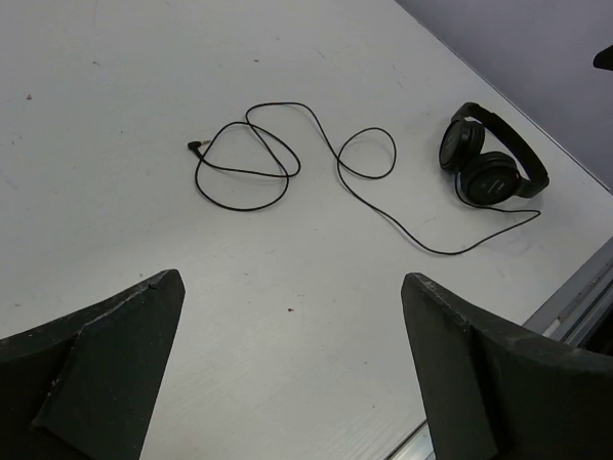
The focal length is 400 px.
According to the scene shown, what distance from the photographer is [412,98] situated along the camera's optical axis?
626mm

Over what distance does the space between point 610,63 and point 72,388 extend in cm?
53.8

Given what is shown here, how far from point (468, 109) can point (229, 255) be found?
0.416m

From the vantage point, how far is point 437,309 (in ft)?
0.358

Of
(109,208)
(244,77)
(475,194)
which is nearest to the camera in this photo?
(109,208)

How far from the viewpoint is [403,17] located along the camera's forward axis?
76.5 cm

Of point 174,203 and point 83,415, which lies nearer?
point 83,415

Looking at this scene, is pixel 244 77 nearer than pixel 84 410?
No

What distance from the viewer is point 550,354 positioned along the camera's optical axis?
2.80 inches

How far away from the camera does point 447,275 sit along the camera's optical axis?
1.491ft

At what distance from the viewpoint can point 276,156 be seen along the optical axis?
482 mm

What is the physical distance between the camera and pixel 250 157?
0.470 metres

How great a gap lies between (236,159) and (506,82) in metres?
0.573

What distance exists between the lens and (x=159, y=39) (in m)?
0.539

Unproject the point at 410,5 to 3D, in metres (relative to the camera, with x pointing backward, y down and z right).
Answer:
(-0.842, -0.470, 0.218)

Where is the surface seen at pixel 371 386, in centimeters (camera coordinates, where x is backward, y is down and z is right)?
(-36.1, 14.2, 5.9)

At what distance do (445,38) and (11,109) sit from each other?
753 millimetres

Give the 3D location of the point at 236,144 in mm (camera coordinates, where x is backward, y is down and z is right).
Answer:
(-474, -100, -82)

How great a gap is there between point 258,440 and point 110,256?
204 mm

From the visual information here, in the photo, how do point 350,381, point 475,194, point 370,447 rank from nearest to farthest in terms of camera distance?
point 370,447 < point 350,381 < point 475,194

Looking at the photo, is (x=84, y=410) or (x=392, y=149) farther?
(x=392, y=149)

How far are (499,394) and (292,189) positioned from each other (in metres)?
0.398

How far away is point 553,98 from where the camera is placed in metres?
0.702
